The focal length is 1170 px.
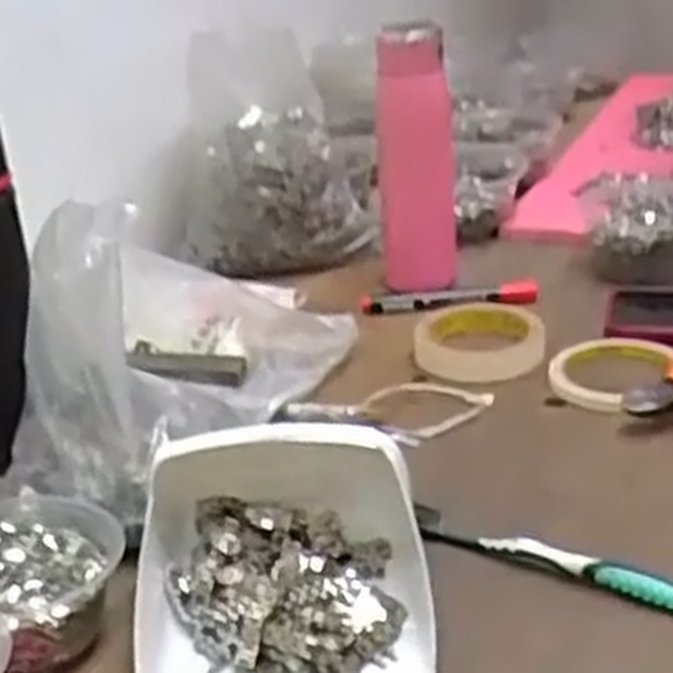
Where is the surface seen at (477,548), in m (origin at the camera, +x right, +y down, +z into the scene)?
(0.082, 0.123, 0.676)

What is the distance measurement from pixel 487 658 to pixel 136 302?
49.7 cm

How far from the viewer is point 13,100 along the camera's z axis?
1.205m

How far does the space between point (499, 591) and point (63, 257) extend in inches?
12.28

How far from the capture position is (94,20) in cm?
113.4

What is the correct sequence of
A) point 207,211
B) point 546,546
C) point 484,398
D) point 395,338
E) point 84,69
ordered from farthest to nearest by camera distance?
1. point 84,69
2. point 207,211
3. point 395,338
4. point 484,398
5. point 546,546

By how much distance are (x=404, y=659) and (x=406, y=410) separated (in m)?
0.270

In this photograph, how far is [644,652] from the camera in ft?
1.952

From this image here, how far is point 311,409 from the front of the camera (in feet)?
2.694

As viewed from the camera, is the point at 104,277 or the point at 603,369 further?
the point at 603,369

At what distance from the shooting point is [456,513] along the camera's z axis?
696mm

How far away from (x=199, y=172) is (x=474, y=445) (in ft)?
1.396

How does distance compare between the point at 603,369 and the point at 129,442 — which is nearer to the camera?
the point at 129,442

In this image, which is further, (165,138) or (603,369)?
(165,138)

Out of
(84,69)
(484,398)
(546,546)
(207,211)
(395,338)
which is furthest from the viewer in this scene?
(84,69)

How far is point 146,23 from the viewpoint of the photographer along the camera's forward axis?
3.788ft

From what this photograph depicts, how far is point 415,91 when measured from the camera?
1.035 metres

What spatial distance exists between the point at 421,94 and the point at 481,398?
0.323 meters

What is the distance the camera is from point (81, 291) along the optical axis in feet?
2.239

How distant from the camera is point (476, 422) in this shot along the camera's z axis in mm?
817

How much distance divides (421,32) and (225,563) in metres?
0.517

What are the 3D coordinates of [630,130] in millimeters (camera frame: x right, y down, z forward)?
(321, -224, 1342)

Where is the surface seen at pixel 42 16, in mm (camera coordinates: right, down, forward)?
(-283, -307, 1130)
